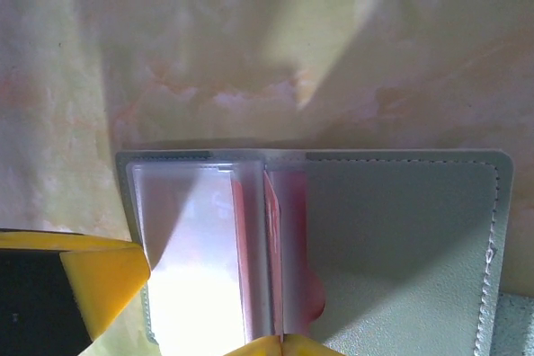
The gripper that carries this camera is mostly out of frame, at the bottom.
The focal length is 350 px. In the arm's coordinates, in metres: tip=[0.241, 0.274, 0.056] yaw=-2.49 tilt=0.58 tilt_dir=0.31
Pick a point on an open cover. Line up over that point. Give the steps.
Open cover: at (408, 271)
Going straight down, the gripper lands at: (336, 296)
Error right in the picture: about 0.023 m
Error up in the picture: about 0.013 m
Picture right, in the arm's axes = (cos(yaw), sin(yaw)) = (cos(-2.49), sin(-2.49)) = (-0.795, -0.606)
Picture up, in the arm's axes = (-sin(yaw), cos(yaw)) = (0.606, -0.795)
Move = error right * picture right + error up * picture up = 0.023 * (-0.795, -0.606) + 0.013 * (0.606, -0.795) = (-0.010, -0.024) m
Goal = tip + move = (0.241, 0.274) + (-0.010, -0.024) = (0.231, 0.250) m
Distance to move = sqrt((-0.010)^2 + (-0.024)^2) = 0.026 m
Lined up before the move (within 0.02 m)? 0.026 >= 0.02, so no
